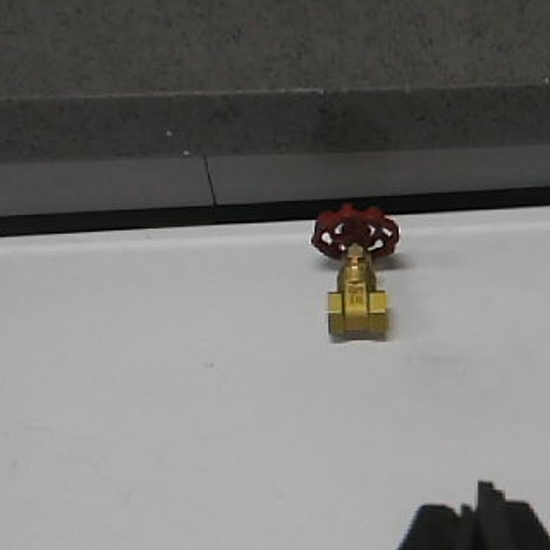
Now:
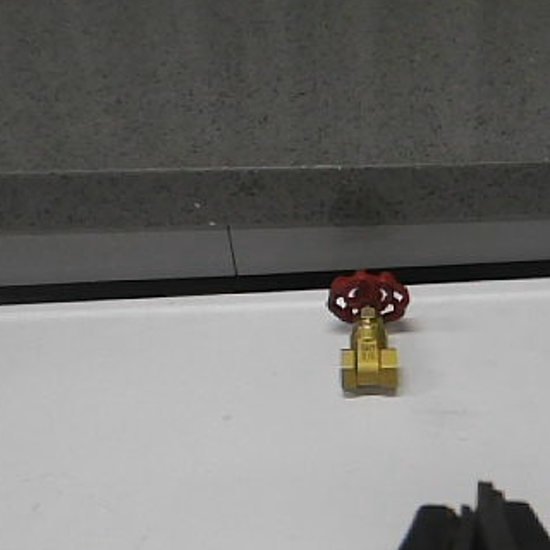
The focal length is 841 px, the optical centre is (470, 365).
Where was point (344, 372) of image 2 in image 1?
[331, 317]
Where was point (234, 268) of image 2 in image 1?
[212, 198]
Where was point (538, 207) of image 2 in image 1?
[537, 132]
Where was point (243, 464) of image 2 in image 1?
[228, 416]
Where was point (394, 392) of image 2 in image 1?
[383, 337]
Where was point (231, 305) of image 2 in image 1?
[210, 237]
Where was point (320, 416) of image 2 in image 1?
[307, 363]
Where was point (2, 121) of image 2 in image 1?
out of view
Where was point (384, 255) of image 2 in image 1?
[371, 183]
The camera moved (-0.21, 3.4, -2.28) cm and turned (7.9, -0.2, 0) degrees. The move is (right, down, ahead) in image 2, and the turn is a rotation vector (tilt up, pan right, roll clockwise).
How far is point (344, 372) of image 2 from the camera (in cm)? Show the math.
In image 1: (331, 317)
Lens distortion: small
Corrected for the turn = (331, 317) rotated by (-7.9, 0.2, 0) degrees = (334, 433)
Shift in y = 433 - 372 = 61 px
Pixels from centre = 433 - 365 = 68 px
Depth = (focal length · move down - pixels from centre · move ahead) / shift = (841 · 3.4 - 68 · (-2.28)) / 61 = (2859.4 - (-155.04)) / 61 = 3014.44 / 61 = 49.4 cm
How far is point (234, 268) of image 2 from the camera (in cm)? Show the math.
In image 1: (212, 198)
Lens distortion: small
Corrected for the turn = (212, 198) rotated by (-7.9, 0.2, 0) degrees = (220, 316)
Shift in y = 316 - 268 = 48 px
Pixels from centre = 316 - 365 = -49 px
Depth = (focal length · move down - pixels from centre · move ahead) / shift = (841 · 3.4 - (-49) · (-2.28)) / 48 = (2859.4 - 111.72) / 48 = 2747.68 / 48 = 57.2 cm
